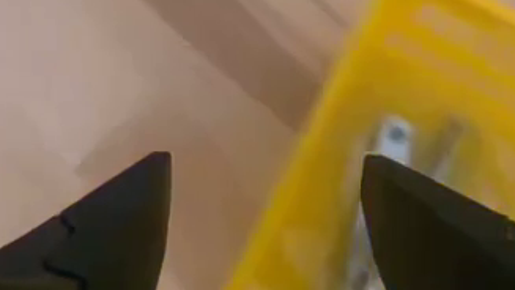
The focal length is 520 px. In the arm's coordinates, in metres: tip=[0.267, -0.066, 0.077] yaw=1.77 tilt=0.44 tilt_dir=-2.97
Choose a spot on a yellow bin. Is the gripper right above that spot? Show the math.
Yellow bin: at (485, 66)
Where the gripper would land: (252, 152)
Offset right in the picture ≈ 0.080 m
Offset up in the picture ≈ 0.032 m
Picture right, in the arm's axes = (cos(yaw), sin(yaw)) = (cos(1.77), sin(1.77)) = (-0.198, 0.980)
Picture up, in the arm's axes = (-sin(yaw), cos(yaw)) = (-0.980, -0.198)
Move = offset right × picture right + offset up × picture up = 0.080 × (-0.198, 0.980) + 0.032 × (-0.980, -0.198) = (-0.047, 0.072) m
New position = tip + move = (0.267, -0.066) + (-0.047, 0.072) = (0.220, 0.006) m
Length of the move = √((-0.047)² + 0.072²) = 0.086 m
Lined up (within 0.02 m)? 0.086 ≥ 0.02, so no
